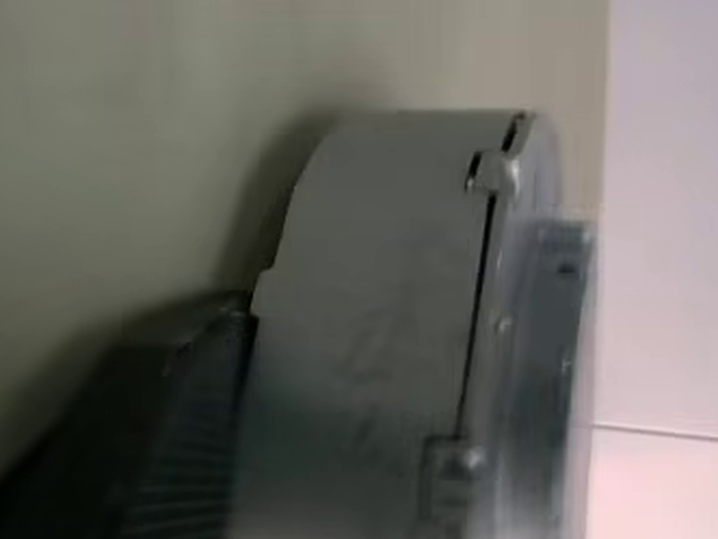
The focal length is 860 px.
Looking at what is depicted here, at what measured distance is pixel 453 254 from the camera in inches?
3.84

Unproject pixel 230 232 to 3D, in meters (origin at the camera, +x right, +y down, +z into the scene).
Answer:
(-0.017, -0.005, 0.112)

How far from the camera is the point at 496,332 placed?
9.2cm

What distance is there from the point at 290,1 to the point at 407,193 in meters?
0.036

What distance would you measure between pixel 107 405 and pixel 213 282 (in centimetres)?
3.7

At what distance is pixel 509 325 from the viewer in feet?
0.310

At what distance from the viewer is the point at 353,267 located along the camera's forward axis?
10.1 centimetres

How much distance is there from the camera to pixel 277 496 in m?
0.095

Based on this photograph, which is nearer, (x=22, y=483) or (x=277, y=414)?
(x=22, y=483)

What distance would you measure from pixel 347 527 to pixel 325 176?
46 millimetres

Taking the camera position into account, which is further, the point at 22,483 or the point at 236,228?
the point at 236,228

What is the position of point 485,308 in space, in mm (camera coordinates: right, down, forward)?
(14, 4, 93)

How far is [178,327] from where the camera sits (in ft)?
0.285

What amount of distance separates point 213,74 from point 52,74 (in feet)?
0.094

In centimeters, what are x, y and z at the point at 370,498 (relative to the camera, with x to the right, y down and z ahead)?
(0.1, 2.5, 9.2)

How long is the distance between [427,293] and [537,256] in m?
0.016

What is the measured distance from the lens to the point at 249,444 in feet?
0.314

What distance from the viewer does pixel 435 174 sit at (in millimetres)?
108

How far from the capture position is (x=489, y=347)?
0.300ft
